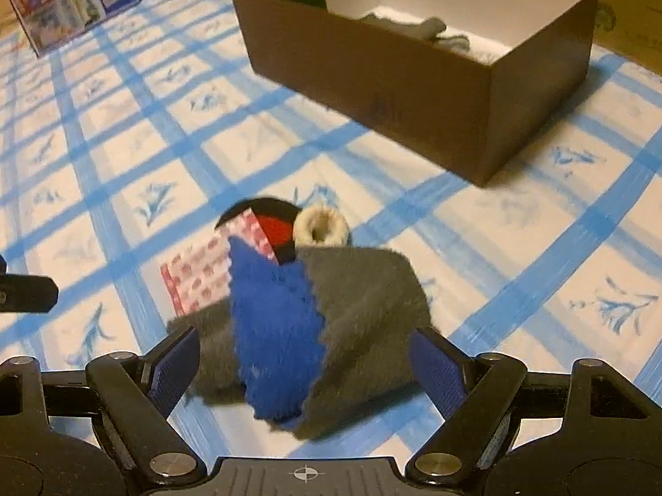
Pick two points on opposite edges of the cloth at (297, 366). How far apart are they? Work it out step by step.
Actual size ≈ 12.2 cm
Opposite edges: (295, 433), (301, 247)
Size in the image = √((301 − 295)² + (433 − 247)²) = 186 px
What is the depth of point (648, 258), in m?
0.278
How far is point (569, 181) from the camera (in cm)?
34.5
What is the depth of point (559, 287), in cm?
28.5
